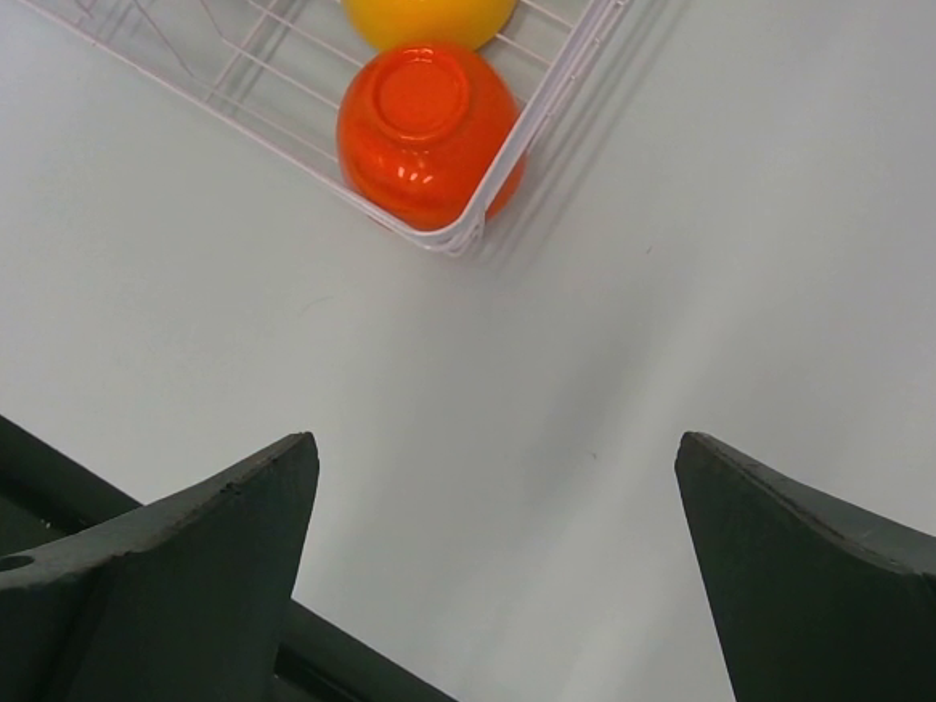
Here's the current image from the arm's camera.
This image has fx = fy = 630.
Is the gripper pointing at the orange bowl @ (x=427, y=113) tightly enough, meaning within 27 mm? no
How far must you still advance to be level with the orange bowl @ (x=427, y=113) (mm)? 228 mm
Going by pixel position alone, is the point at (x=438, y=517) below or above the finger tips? below
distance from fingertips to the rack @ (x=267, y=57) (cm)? 38.3 cm
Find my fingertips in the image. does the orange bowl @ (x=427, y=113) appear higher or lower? higher
